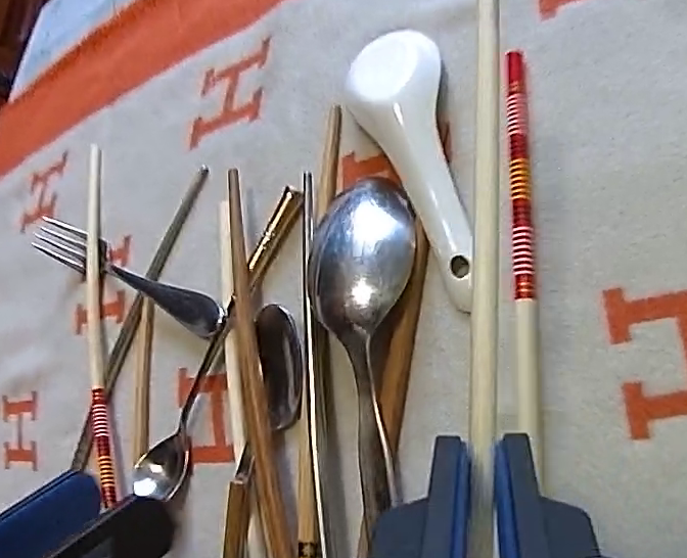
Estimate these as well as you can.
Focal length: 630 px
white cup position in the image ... white cup not visible
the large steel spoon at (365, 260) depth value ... 20.4 cm
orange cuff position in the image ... can't see any orange cuff
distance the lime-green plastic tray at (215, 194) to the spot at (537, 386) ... lime-green plastic tray not found
